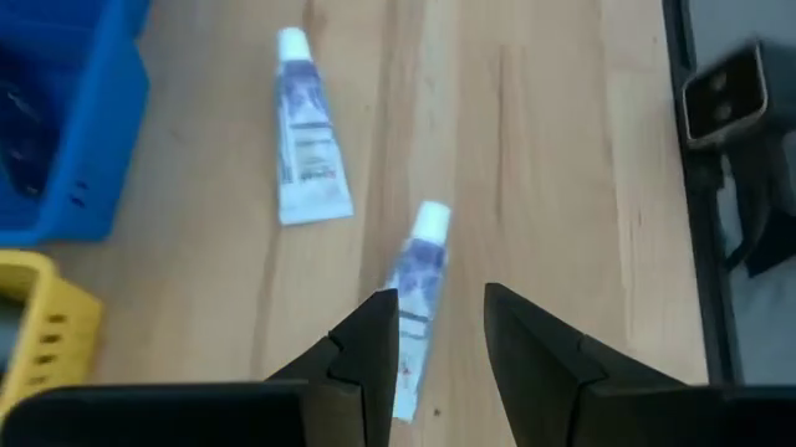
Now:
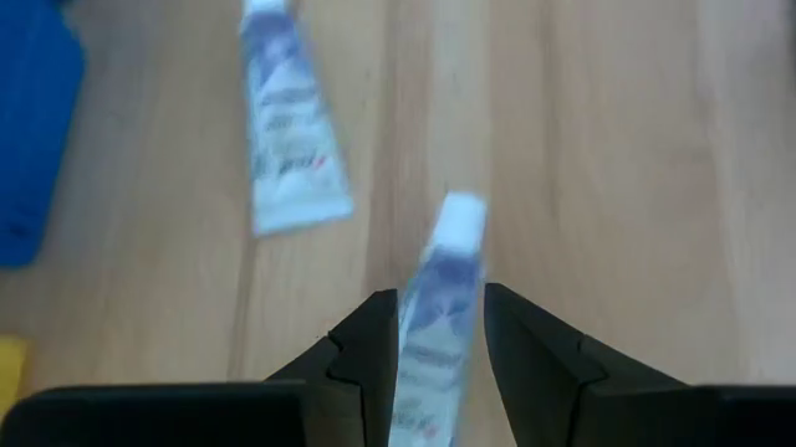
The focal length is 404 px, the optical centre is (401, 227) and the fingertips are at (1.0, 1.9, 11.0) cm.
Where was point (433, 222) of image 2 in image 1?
[412, 221]
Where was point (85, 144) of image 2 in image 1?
[146, 150]
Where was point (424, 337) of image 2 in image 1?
[403, 303]
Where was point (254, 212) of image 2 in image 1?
[280, 208]
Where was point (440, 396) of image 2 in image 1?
[414, 345]
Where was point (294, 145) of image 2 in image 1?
[313, 162]
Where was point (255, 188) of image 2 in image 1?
[282, 190]
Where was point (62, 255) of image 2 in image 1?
[128, 235]
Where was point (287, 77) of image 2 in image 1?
[311, 113]
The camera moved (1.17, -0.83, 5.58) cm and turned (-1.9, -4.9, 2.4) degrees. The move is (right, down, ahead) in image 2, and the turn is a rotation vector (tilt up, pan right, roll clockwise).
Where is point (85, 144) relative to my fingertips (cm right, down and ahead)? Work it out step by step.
In image 1: (146, 150)
Lens distortion: small
Without the rotation = (146, 150) rotated by (1.9, 4.9, -2.4) degrees = (187, 150)
Disparity in x = 187 − 85 = 102 px
Pixels from centre = 187 − 401 = -214 px
Depth = (focal length × move right − pixels from centre × move ahead) / disparity = (404 × 1.17 − (-214) × 5.58) / 102 = (472.68 − (-1194.12)) / 102 = 1666.8 / 102 = 16.3 cm
Right of the camera ≈ -12.9 cm
Down from the camera ≈ -3.4 cm
From the fingertips = (right, down, depth) − fingertips = (-12.9, -3.4, 16.3) − (1.0, 1.9, 11.0) = (-13.9, -5.3, 5.3) cm
Between the fingers? no
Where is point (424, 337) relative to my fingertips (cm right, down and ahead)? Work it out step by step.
In image 1: (403, 303)
Lens distortion: small
Without the rotation = (403, 303) rotated by (1.9, 4.9, -2.4) degrees = (440, 289)
Disparity in y = 289 − 337 = -48 px
Pixels from centre = 289 − 227 = 62 px
Depth = (focal length × move down − pixels from centre × move ahead) / disparity = (404 × (-0.83) − 62 × 5.58) / (-48) = (-335.32 − 345.96) / (-48) = -681.28 / (-48) = 14.2 cm
Right of the camera = (x − centre x) × depth / focal length = (424 − 401) × 14.2 / 404 = 0.8 cm
Down from the camera = (y − centre y) × depth / focal length = (337 − 227) × 14.2 / 404 = 3.9 cm
From the fingertips = (right, down, depth) − fingertips = (0.8, 3.9, 14.2) − (1.0, 1.9, 11.0) = (-0.2, 2.0, 3.2) cm
Between the fingers? no
